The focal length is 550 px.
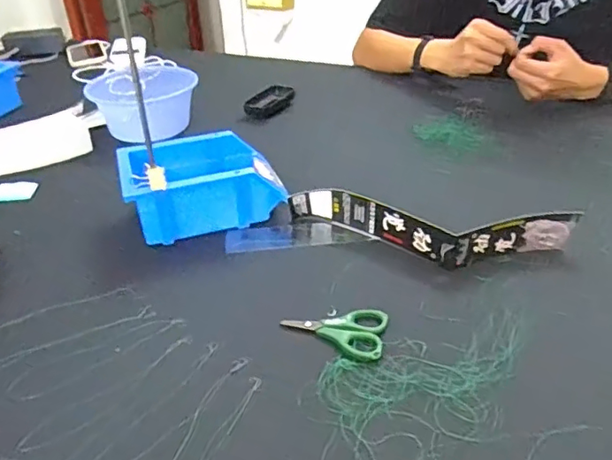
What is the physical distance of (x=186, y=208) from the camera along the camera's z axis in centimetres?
61.2

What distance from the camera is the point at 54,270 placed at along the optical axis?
1.952ft

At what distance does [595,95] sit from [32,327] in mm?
889

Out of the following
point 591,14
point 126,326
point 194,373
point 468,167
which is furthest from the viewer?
point 591,14

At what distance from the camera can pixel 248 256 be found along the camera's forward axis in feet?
2.10

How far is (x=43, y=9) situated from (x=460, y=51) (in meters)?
2.06

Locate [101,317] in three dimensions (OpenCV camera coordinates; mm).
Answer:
(-201, 86, 541)

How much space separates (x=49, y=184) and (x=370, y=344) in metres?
0.51

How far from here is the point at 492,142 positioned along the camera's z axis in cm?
83.7

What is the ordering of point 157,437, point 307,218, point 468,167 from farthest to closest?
point 468,167 > point 307,218 > point 157,437

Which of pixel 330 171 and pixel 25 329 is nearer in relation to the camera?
pixel 25 329

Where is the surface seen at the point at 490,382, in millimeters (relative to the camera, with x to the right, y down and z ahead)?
(153, 127, 457)

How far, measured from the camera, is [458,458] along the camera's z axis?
0.41 meters

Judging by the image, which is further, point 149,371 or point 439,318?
point 439,318

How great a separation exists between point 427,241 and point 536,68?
0.43 meters

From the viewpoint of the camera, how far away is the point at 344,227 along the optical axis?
0.66 metres

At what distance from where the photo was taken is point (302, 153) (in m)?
0.87

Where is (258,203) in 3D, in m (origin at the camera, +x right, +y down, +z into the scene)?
(-0.056, -0.031, 0.653)

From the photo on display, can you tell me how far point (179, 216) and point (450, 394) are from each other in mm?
341

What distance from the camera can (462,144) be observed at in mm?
846

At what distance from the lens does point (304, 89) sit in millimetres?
1059

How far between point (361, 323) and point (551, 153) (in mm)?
470

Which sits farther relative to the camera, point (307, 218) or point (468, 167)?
point (468, 167)
